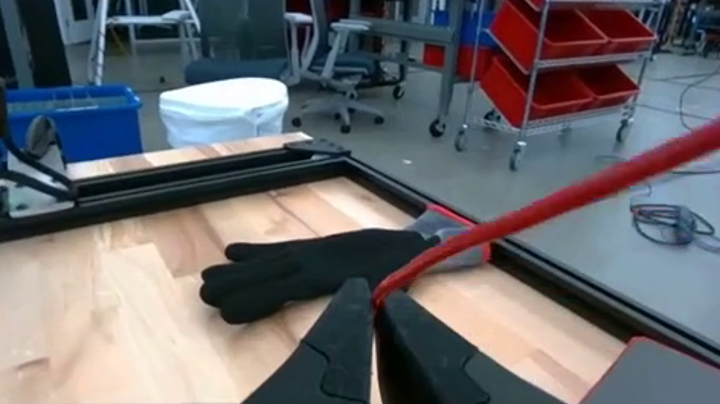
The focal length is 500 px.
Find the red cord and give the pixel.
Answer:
(447, 246)

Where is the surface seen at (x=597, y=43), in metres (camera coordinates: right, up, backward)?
(1.352, 0.907, -2.943)

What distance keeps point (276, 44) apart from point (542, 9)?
141.1cm

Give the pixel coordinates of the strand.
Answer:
(630, 171)

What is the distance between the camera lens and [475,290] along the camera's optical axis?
0.368 m

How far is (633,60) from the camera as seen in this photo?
3315 mm

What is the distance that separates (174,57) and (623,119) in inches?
162.04

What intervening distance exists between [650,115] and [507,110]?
1678 mm

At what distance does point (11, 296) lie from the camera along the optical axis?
325mm

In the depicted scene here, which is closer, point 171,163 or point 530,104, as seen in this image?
point 171,163

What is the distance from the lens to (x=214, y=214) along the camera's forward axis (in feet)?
1.511

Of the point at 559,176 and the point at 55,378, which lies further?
the point at 559,176

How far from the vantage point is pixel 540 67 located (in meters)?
2.793

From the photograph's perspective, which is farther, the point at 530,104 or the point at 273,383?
the point at 530,104

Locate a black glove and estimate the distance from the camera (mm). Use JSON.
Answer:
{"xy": [296, 266], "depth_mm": 354}

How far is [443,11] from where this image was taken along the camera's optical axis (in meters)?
3.367

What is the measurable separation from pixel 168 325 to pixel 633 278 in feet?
6.386

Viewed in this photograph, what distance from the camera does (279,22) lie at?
2735 millimetres

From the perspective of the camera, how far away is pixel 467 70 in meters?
3.257

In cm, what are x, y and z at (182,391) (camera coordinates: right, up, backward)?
(-9.7, -10.3, -25.9)
